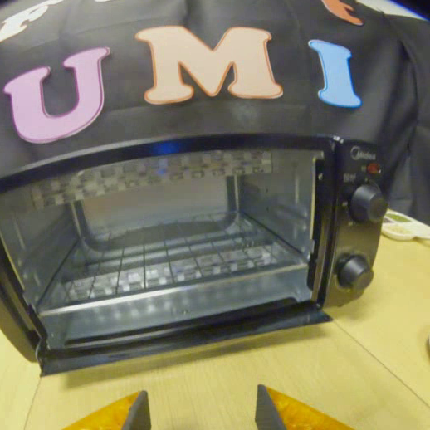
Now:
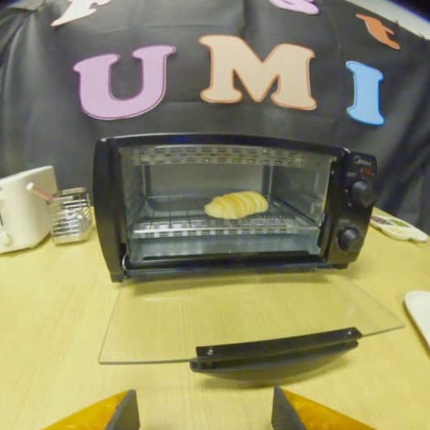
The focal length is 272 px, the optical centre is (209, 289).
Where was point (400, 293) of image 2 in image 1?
[421, 329]
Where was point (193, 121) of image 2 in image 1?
[142, 129]
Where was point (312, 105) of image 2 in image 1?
[277, 91]
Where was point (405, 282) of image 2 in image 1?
[423, 306]
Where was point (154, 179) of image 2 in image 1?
[90, 213]
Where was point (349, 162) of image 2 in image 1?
[345, 158]
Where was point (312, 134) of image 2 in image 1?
[283, 124]
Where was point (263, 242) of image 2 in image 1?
[232, 295]
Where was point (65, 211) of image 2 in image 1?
out of view
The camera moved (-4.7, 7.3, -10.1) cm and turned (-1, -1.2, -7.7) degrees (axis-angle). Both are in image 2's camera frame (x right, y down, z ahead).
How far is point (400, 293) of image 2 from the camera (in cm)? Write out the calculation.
Same point in image 1: (421, 329)
Lens distortion: too large to triangulate
Estimated depth ~ 33.9 cm
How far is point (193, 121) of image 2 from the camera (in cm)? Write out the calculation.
Same point in image 1: (142, 129)
Lens distortion: too large to triangulate
Estimated depth ~ 60.9 cm
